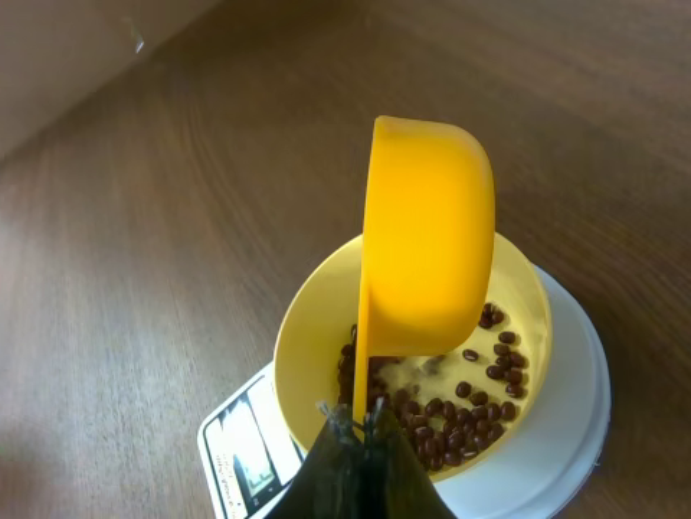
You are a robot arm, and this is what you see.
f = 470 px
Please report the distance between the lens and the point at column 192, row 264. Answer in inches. 16.7 inches
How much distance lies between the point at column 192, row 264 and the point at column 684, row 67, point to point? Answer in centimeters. 41.7 centimeters
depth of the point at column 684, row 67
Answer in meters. 0.316 meters
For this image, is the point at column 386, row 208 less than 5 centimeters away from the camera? No
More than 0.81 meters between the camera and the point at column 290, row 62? No
